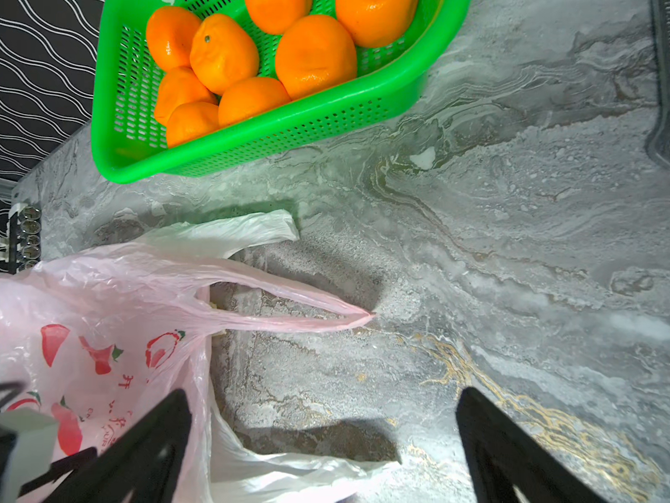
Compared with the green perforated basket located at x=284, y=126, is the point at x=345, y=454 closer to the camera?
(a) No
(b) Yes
a

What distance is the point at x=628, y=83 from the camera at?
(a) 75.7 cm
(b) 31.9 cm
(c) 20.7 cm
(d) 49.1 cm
c

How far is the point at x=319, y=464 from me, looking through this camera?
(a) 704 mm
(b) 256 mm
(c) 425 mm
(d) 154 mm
b

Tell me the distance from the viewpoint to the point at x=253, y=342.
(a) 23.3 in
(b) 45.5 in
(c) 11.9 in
c

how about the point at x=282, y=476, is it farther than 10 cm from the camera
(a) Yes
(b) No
a

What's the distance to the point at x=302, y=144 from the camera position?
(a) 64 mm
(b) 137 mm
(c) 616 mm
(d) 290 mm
d

